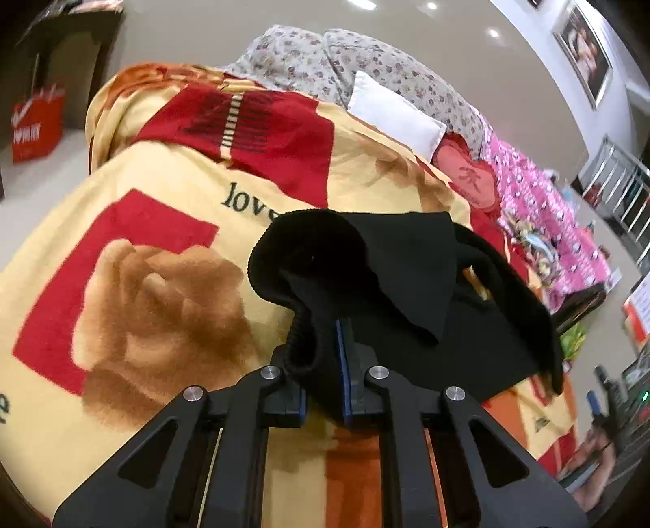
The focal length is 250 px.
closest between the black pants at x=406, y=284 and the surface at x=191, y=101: black pants at x=406, y=284
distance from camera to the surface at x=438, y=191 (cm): 33
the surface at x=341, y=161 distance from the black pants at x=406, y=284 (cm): 19
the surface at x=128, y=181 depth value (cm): 15
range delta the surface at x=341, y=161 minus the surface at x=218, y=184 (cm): 9
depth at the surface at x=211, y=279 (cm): 14
